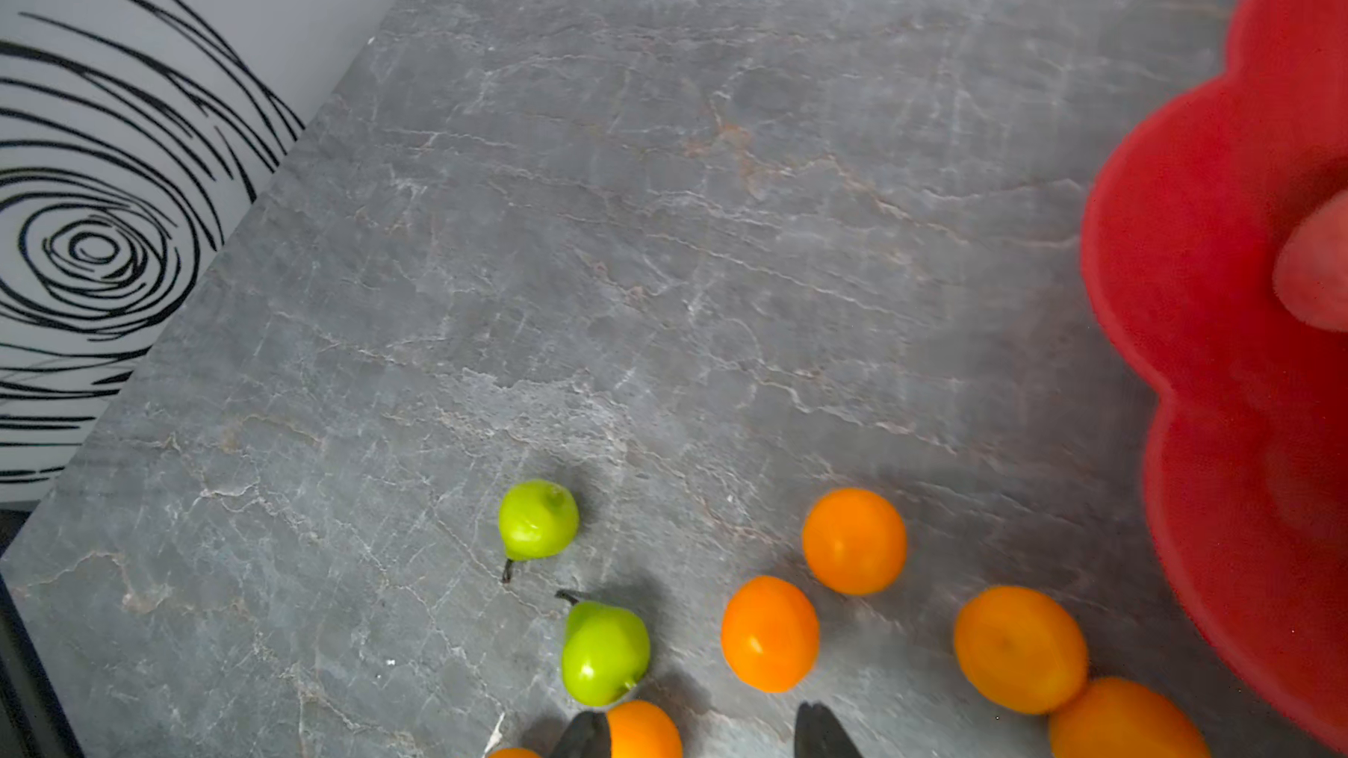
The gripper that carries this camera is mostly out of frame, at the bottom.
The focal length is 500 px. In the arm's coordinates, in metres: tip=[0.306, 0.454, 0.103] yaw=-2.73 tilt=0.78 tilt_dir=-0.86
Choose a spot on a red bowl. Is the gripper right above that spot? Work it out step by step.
Red bowl: at (1285, 480)
Going straight down, the gripper lands at: (759, 682)
Gap right in the picture ≈ 0.155 m
Gap up in the picture ≈ 0.056 m
Picture right, in the arm's axes = (cos(yaw), sin(yaw)) = (cos(-2.73), sin(-2.73)) = (-0.916, -0.400)
Picture up, in the arm's axes = (-sin(yaw), cos(yaw)) = (0.400, -0.916)
Move = gap right × picture right + gap up × picture up = 0.155 × (-0.916, -0.400) + 0.056 × (0.400, -0.916) = (-0.120, -0.113) m
Goal = tip + move = (0.306, 0.454) + (-0.120, -0.113) = (0.186, 0.341) m
Distance to move = √((-0.120)² + (-0.113)²) = 0.165 m
Lined up (within 0.02 m)? 0.165 ≥ 0.02, so no
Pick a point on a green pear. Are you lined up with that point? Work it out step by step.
Green pear: at (608, 642)
Going straight down, the gripper lands at: (759, 682)
Gap right in the picture ≈ -0.052 m
Gap up in the picture ≈ 0.009 m
Picture right, in the arm's axes = (cos(yaw), sin(yaw)) = (cos(-2.73), sin(-2.73)) = (-0.916, -0.400)
Picture up, in the arm's axes = (-sin(yaw), cos(yaw)) = (0.400, -0.916)
Move = gap right × picture right + gap up × picture up = -0.052 × (-0.916, -0.400) + 0.009 × (0.400, -0.916) = (0.051, 0.013) m
Goal = tip + move = (0.306, 0.454) + (0.051, 0.013) = (0.357, 0.467) m
Distance to move = √(0.051² + 0.013²) = 0.053 m
Lined up (within 0.02 m)? 0.053 ≥ 0.02, so no
